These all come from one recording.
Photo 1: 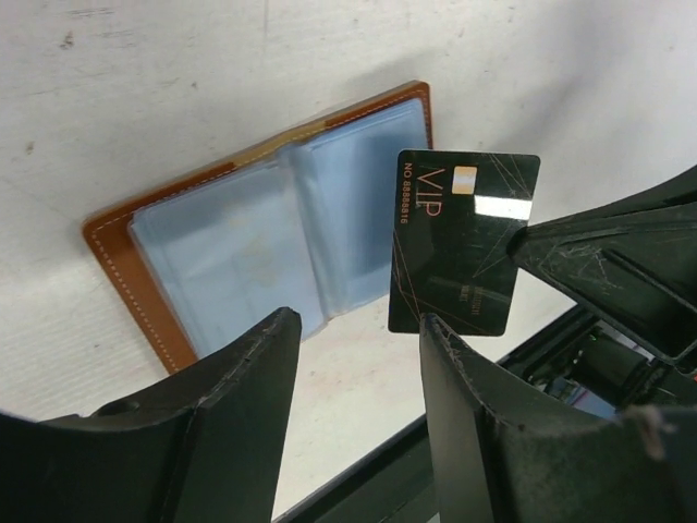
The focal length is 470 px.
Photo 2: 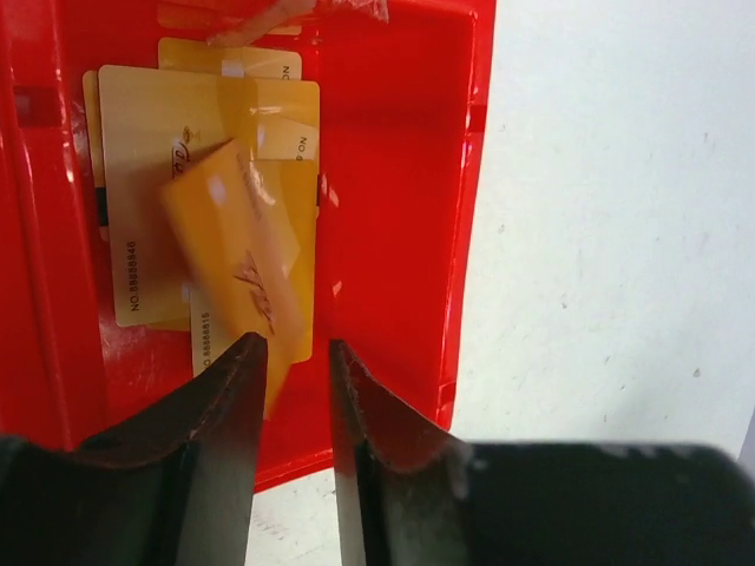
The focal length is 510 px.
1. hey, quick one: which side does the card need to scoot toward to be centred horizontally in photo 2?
Right.
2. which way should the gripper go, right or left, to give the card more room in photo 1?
Left.
